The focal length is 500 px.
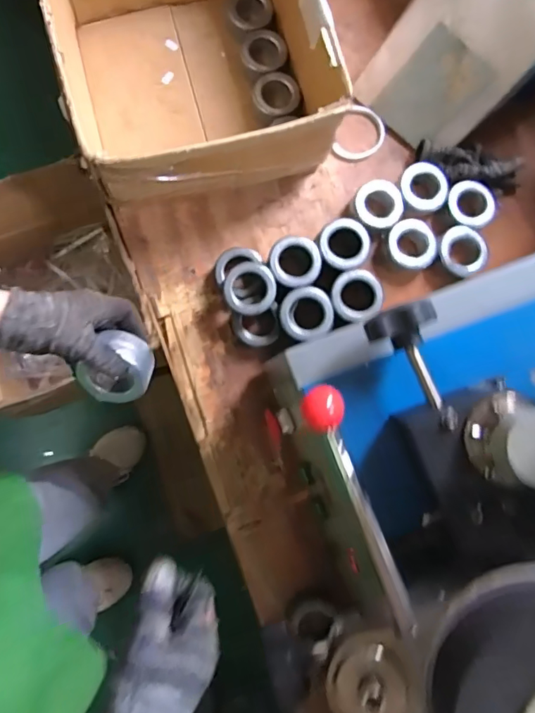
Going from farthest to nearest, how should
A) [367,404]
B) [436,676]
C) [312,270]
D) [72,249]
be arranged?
1. [72,249]
2. [312,270]
3. [367,404]
4. [436,676]

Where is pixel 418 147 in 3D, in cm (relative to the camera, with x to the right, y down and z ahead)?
(22.0, -31.0, 71.2)

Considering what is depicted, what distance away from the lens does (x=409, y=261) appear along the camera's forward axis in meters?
0.70

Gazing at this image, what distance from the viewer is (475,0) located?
1.976ft

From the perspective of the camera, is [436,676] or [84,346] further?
[84,346]

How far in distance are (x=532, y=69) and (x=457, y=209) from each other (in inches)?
7.57

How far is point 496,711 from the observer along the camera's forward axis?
283mm

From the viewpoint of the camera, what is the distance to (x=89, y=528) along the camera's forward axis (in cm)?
121.1

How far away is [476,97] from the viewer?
66.1 centimetres

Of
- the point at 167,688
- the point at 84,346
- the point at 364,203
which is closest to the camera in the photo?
the point at 167,688

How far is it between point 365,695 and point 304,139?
1.701 feet

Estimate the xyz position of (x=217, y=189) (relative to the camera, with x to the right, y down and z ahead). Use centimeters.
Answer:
(-7.1, -23.8, 67.1)

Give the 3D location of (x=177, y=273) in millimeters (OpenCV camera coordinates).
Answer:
(-129, -121, 683)

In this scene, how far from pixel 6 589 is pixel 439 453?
563 millimetres

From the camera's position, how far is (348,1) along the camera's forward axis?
29.17 inches

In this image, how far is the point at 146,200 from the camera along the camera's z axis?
62.8 cm

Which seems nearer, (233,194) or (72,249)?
(233,194)

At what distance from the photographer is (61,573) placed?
112.8cm

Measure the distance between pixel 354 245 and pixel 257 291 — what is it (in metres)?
0.14

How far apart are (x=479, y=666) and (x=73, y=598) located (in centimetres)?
101.4

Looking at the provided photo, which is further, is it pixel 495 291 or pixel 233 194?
pixel 233 194

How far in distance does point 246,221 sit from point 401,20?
1.160ft

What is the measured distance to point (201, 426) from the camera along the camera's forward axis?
678 millimetres
